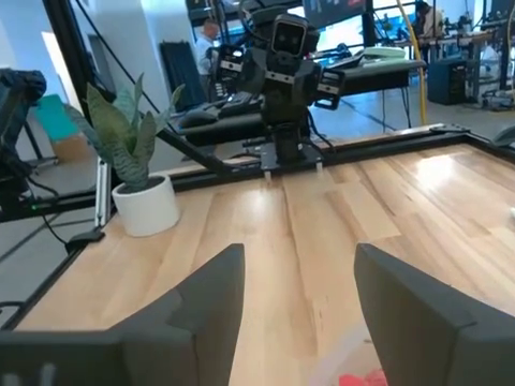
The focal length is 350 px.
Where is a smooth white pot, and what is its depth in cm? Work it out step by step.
Location: (147, 208)
Edges: (120, 215), (174, 197)
Span in the image = sqrt((174 - 120)^2 + (215 - 197)^2) = 57 px
True span: about 8.8 cm
Depth = focal length * true span / span in the image = 350 * 8.8 / 57 = 54.0 cm
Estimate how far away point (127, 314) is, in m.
0.382
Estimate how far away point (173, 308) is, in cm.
6.4
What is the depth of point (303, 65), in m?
0.469
